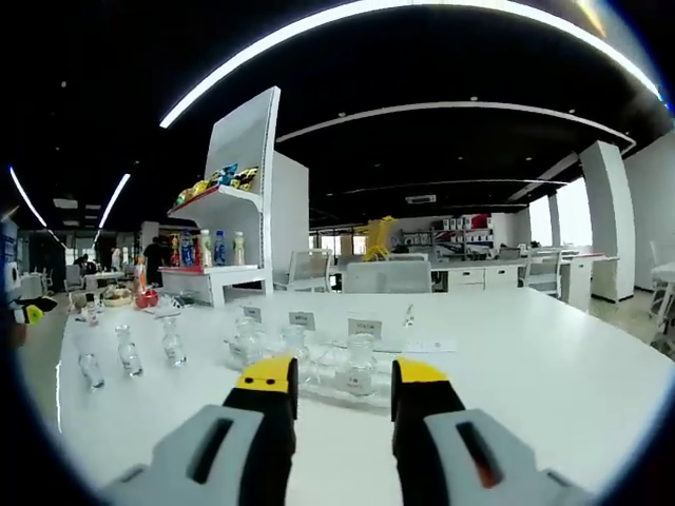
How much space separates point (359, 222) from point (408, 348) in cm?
540.5

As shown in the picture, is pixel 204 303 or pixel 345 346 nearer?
pixel 345 346

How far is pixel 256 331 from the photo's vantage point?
360mm

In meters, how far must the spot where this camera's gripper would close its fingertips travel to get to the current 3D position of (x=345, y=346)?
0.182

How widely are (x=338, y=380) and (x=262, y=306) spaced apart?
2.323 feet

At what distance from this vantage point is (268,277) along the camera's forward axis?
45.63 inches

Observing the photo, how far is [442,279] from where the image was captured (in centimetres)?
224.5

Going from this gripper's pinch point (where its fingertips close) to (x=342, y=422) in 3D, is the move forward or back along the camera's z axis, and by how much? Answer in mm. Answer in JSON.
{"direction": "forward", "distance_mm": 89}

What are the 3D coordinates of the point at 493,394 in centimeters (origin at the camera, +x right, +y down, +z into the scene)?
(20.5, 19.6, 21.2)

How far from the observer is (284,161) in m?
3.187

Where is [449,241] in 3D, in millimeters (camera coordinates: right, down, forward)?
(2868, -336, 5653)

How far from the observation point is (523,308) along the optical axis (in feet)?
1.766

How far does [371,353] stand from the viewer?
0.918 feet

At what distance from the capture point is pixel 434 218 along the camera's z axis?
19.095ft

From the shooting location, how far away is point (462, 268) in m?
2.060

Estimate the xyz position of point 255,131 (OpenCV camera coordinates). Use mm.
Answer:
(-562, -772, 1163)

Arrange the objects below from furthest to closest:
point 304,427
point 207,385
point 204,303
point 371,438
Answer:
point 204,303 > point 207,385 > point 304,427 > point 371,438

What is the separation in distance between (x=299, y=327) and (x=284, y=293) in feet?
2.934

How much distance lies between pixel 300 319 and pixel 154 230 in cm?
740.1

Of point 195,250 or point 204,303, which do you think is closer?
point 204,303

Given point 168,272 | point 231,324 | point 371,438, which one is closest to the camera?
point 371,438

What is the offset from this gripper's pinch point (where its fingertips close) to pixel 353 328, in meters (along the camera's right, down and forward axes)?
(0.001, 0.052, 0.182)

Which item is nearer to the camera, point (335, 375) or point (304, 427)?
point (304, 427)

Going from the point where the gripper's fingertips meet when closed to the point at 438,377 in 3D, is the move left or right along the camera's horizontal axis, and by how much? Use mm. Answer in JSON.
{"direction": "right", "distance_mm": 30}

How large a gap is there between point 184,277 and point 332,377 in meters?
1.037

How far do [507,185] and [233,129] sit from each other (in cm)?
569.1

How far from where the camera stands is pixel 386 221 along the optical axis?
8.320 feet
